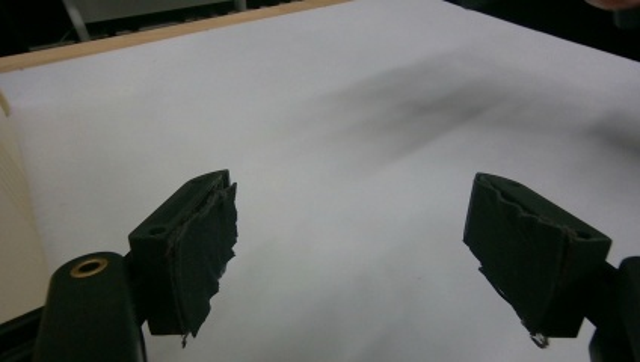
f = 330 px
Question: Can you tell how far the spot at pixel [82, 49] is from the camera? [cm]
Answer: The spot at pixel [82, 49] lies at roughly 37.4 centimetres from the camera.

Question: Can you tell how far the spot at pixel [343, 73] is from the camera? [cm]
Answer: The spot at pixel [343, 73] lies at roughly 35.8 centimetres from the camera.

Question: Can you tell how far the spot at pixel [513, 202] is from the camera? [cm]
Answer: The spot at pixel [513, 202] lies at roughly 8.1 centimetres from the camera.

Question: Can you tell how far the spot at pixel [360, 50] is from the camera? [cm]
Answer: The spot at pixel [360, 50] lies at roughly 40.3 centimetres from the camera.

